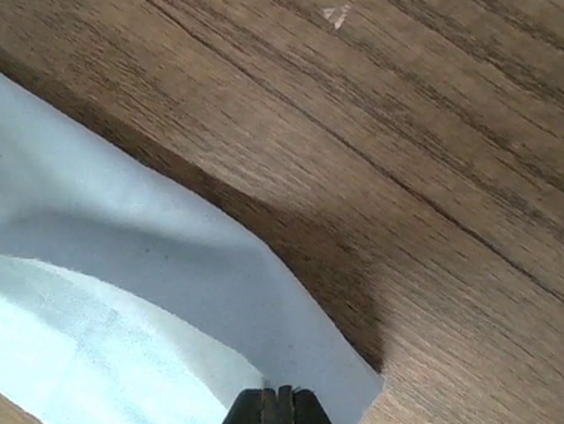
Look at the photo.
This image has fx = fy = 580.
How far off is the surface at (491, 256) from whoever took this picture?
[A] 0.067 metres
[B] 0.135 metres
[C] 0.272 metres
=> B
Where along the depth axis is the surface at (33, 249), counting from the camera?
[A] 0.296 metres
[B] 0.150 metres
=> B
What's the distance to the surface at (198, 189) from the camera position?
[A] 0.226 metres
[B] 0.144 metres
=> B
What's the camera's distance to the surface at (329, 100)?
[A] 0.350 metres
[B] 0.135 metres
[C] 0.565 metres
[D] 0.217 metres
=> B
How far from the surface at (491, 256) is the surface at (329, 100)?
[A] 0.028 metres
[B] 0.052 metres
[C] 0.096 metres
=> B
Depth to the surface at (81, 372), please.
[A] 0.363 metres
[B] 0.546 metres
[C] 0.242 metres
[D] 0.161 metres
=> D
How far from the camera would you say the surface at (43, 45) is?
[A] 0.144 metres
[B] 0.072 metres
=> A
